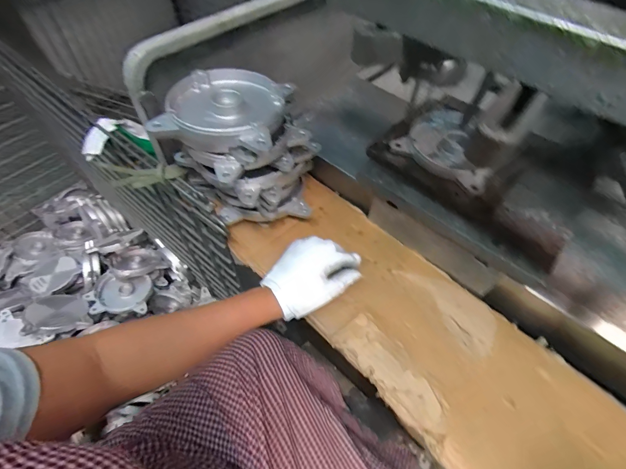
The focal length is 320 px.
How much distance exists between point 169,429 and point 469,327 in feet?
1.445

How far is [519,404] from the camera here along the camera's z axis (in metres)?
0.389

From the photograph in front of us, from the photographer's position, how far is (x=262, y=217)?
510 mm

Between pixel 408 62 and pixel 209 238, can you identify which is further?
pixel 209 238

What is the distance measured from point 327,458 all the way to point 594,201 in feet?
1.840

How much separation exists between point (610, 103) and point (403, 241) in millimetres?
335

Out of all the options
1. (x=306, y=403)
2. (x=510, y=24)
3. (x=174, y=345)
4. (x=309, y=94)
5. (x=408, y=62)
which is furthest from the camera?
(x=309, y=94)

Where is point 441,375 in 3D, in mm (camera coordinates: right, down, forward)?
(165, 181, 415)

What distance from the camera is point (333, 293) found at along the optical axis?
0.443 m

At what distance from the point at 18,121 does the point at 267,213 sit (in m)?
0.992

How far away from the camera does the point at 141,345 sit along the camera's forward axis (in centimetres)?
34.6

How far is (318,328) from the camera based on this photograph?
43.8 cm

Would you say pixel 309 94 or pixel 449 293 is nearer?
pixel 449 293

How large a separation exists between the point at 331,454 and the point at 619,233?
546mm

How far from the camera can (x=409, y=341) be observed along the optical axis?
0.439 m

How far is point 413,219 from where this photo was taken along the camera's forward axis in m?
0.479

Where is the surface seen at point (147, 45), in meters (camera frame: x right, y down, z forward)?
(-0.216, -0.246, 0.424)

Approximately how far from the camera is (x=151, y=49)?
1.385 feet

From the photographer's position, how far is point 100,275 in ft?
3.121

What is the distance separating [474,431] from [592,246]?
12.64 inches

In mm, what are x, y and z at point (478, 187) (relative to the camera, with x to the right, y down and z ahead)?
(226, -64, 444)

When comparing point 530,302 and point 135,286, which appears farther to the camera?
point 135,286

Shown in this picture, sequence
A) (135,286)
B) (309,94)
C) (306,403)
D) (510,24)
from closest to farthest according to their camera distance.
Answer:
(510,24) → (306,403) → (309,94) → (135,286)
